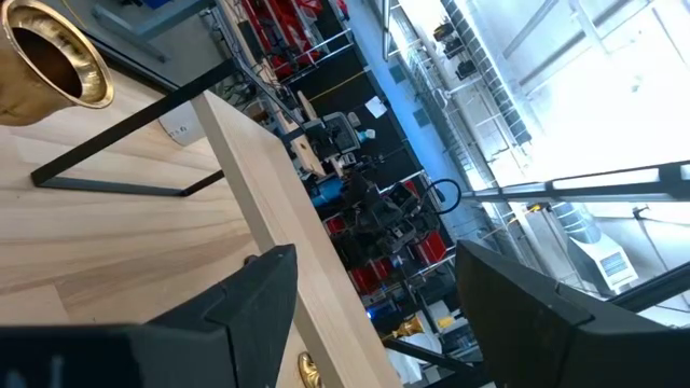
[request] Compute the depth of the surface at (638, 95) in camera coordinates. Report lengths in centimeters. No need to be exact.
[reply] approximately 242 centimeters
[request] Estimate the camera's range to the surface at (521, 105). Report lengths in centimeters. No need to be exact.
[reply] approximately 349 centimeters
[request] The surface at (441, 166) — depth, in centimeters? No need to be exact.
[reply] approximately 429 centimeters
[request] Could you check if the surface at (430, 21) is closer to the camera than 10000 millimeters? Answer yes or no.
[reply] yes
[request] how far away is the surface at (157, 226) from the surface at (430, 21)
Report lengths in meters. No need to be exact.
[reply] approximately 4.67 meters
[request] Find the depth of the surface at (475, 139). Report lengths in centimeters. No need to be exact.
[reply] approximately 418 centimeters
